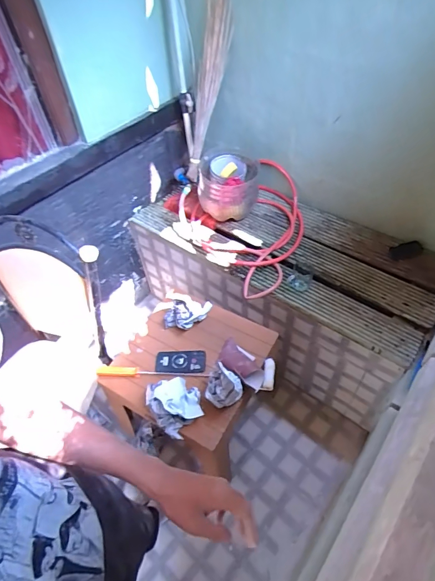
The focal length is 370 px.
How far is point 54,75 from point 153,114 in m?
0.406

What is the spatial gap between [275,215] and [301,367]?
2.163ft

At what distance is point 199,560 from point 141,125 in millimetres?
1585

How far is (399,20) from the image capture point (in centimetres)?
101.4

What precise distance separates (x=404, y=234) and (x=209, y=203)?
0.776 meters

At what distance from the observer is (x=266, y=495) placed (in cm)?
143.8

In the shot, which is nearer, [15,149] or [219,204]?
[15,149]

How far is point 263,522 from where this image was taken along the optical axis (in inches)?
53.79

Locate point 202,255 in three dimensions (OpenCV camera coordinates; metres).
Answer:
(-0.059, -0.141, 1.477)

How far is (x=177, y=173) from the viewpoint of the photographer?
159.7 cm

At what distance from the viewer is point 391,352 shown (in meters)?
1.149

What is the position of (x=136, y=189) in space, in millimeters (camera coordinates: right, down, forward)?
(-341, -425, 1554)

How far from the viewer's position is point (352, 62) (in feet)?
3.820

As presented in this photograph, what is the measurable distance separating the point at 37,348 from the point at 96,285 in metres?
0.454

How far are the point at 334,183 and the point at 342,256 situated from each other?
0.332 meters

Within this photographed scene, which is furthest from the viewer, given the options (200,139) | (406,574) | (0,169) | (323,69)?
(200,139)

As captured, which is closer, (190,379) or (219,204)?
(190,379)

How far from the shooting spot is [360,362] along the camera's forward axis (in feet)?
4.147

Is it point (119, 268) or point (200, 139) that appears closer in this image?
point (200, 139)

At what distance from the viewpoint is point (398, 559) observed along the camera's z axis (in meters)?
0.377

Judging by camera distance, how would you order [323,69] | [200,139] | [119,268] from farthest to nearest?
[119,268] → [200,139] → [323,69]

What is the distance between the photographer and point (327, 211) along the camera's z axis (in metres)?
1.588

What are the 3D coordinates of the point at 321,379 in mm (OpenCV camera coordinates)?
(423, 360, 1505)
